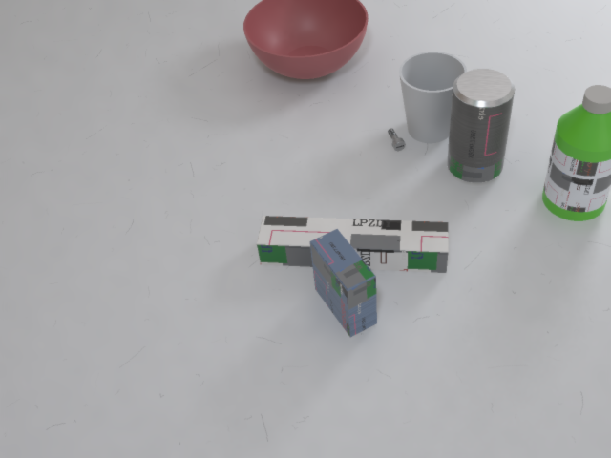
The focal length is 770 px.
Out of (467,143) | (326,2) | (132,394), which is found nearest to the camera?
(132,394)

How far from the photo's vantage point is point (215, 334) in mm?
788

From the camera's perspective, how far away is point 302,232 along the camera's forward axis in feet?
2.707

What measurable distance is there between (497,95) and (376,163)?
18.1 cm

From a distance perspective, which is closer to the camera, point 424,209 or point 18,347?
point 18,347

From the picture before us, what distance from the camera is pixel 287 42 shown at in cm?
111.2

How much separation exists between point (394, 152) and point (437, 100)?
0.090 m

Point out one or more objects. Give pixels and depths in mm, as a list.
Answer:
- can (479, 125): 833 mm
- cup (429, 104): 899 mm
- box (344, 282): 719 mm

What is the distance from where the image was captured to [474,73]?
2.775ft

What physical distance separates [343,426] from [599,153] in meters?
0.375

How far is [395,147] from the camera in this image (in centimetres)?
94.4

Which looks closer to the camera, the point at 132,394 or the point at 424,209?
the point at 132,394

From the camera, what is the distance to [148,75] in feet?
3.609

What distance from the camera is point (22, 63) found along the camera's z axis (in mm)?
1147

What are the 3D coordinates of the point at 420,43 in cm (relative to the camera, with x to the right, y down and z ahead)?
(16.5, -26.7, 110.0)

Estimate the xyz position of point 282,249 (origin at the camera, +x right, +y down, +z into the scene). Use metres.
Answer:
(-0.025, 0.022, 0.821)

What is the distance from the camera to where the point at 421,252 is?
796mm

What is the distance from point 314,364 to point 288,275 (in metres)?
0.118
